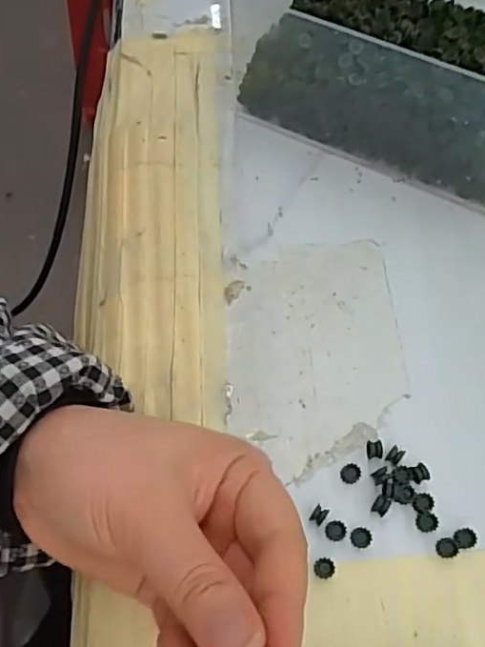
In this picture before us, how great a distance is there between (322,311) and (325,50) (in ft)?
0.43

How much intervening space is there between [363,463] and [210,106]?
22.8 centimetres

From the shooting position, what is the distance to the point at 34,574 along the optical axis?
1.071 feet

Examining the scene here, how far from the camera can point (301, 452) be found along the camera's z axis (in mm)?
259

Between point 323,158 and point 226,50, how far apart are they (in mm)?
99

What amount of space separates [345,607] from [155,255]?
191mm

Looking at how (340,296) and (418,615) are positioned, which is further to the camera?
(340,296)

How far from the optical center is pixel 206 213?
31.9 centimetres

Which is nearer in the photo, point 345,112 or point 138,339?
point 138,339

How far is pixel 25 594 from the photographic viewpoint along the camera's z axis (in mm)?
313

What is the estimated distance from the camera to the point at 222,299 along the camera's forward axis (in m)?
0.29

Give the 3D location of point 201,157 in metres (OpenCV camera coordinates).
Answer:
(-0.023, -0.091, 0.338)

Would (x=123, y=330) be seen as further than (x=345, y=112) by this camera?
No

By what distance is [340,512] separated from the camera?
0.24 meters

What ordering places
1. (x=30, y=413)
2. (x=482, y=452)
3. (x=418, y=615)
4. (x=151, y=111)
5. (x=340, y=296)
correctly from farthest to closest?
(x=151, y=111), (x=340, y=296), (x=482, y=452), (x=418, y=615), (x=30, y=413)

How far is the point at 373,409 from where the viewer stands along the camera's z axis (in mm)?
270

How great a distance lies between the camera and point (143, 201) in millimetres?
313

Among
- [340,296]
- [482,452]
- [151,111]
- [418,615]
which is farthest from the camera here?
[151,111]

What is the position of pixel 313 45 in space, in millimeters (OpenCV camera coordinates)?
(36, -139, 314)

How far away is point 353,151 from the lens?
33.6 cm

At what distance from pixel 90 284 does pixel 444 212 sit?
0.642ft

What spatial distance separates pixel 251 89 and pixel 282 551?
0.850 ft

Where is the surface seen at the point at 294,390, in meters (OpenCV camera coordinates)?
(0.026, 0.034, 0.274)
